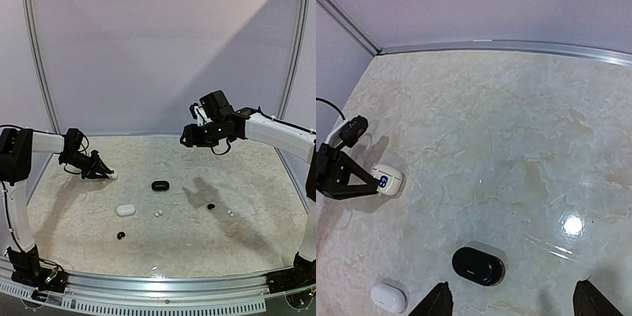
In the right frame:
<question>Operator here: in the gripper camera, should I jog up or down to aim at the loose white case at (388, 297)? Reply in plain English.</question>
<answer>To aim directly at the loose white case at (388, 297), the end effector must shift, in its own camera frame, down.</answer>
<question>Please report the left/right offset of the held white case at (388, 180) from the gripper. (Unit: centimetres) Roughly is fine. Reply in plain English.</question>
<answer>Centering the tool tip on the held white case at (388, 180) calls for a sideways translation of 20 centimetres left.</answer>
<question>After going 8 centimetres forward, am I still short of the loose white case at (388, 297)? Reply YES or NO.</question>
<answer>YES</answer>
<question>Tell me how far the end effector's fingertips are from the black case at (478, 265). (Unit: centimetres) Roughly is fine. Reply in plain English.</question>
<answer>Distance from the fingertips to the black case at (478, 265): 19 centimetres.</answer>
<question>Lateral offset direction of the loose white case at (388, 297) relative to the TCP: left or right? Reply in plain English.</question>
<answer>To reach the loose white case at (388, 297), the hand has to go left.</answer>
